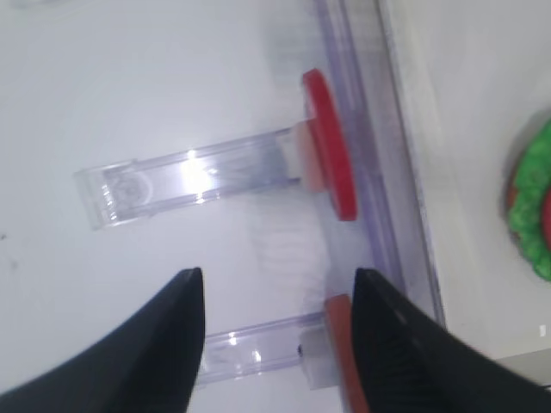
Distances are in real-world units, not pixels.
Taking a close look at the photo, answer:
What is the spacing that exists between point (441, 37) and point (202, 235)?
19.0cm

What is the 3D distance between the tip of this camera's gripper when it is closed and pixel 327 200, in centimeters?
15.5

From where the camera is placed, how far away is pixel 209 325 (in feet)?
0.941

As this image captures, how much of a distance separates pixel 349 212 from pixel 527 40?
0.527ft

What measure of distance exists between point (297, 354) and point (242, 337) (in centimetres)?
4.0

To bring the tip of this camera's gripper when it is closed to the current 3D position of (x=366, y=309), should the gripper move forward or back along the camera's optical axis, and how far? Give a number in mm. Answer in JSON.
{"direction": "back", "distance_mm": 18}

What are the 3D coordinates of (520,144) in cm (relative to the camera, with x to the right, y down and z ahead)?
(15.2, -2.7, 26.5)

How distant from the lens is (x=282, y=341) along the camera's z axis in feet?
0.949

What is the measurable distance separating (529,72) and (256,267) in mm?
207

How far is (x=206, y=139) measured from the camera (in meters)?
0.262

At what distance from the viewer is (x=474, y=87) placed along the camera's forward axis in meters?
0.258

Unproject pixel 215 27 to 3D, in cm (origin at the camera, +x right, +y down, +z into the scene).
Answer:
(-3.6, -9.4, 25.0)

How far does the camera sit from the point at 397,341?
0.083 metres

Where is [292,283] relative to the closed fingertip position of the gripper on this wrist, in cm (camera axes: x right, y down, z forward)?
(1.0, 3.6, 16.0)

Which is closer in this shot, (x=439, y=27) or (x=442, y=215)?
(x=439, y=27)

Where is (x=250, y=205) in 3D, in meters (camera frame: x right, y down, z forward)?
(-0.017, 0.012, 0.271)

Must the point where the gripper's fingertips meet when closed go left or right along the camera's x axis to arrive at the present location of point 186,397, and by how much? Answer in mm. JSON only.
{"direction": "left", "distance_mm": 23}

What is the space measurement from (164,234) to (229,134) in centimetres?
7.8

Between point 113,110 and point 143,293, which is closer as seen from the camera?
point 113,110

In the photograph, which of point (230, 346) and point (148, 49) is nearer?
point (148, 49)

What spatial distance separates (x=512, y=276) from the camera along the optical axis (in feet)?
0.928

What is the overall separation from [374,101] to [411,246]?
0.097m

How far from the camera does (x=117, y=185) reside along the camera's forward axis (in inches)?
10.50

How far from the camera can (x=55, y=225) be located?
27.1 cm

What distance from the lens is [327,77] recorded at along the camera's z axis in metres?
0.256
